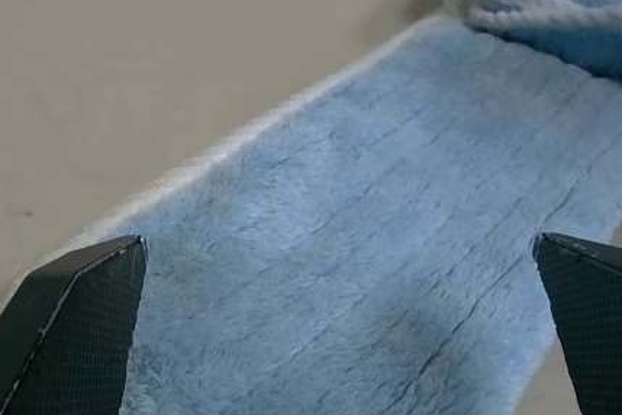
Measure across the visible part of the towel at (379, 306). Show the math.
Actual size ≈ 10.1 cm
Opposite edges: (164, 184), (523, 388)
Size in pixels = √((523 - 164)² + (388 - 184)²) = 413 px
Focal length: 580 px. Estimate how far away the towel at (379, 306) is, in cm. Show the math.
Distance from the camera = focal length · actual size / size in pixels = 580 · 10.1 / 413 = 14.2 cm
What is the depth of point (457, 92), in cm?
19.9
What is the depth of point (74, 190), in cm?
16.6
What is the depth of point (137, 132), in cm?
18.4
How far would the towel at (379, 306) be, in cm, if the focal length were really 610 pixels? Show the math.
Distance from the camera = focal length · actual size / size in pixels = 610 · 10.1 / 413 = 14.9 cm
